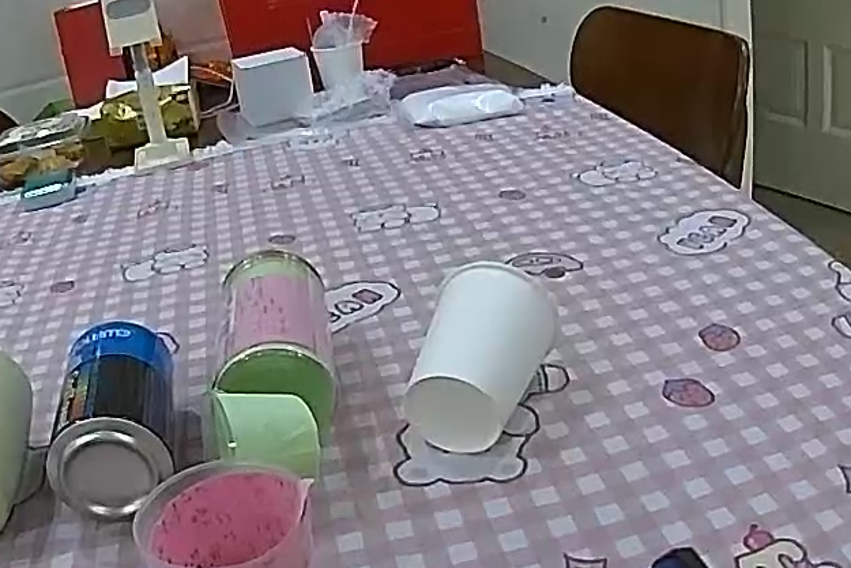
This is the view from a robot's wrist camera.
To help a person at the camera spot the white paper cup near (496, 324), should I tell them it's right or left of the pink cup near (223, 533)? right
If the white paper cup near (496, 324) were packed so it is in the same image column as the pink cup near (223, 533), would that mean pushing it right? no
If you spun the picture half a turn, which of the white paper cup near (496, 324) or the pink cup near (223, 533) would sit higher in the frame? the pink cup
